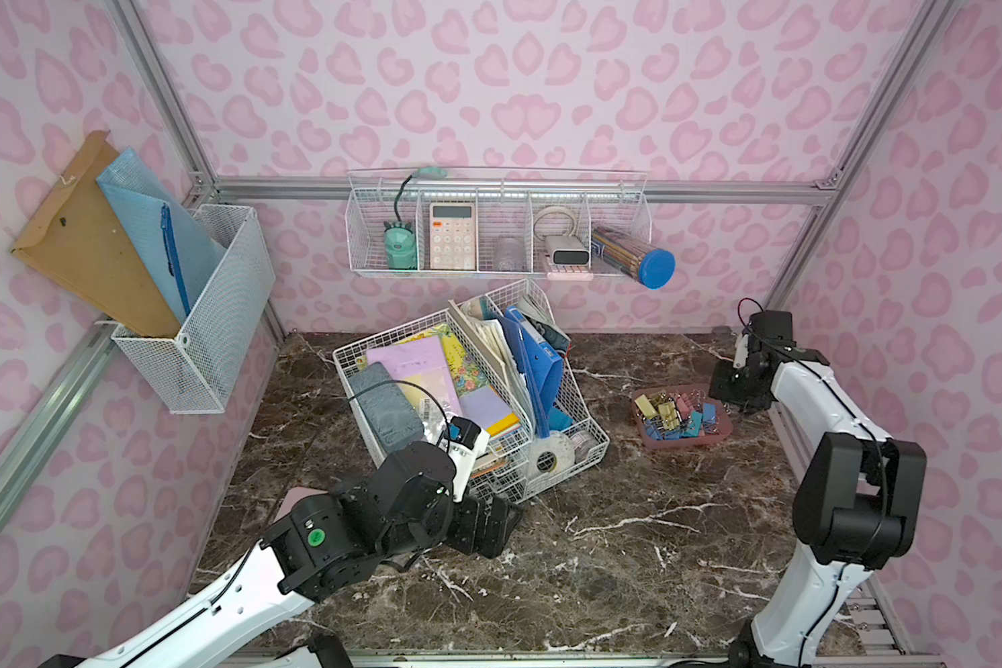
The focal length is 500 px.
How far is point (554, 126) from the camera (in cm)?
90.5
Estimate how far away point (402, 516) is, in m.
0.482
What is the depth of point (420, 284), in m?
1.169
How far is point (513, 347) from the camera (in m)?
0.851
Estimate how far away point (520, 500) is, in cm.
94.8
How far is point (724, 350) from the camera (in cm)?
119.8
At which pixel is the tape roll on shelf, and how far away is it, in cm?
(547, 209), 97.2 cm
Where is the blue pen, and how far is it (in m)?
(174, 266), 0.689 m
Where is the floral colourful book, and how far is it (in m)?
(465, 373), 0.881 m
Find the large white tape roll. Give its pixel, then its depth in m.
(563, 450), 0.949 m
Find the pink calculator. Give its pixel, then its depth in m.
(452, 225), 0.963 m
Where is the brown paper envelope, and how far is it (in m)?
(84, 250), 0.702 m
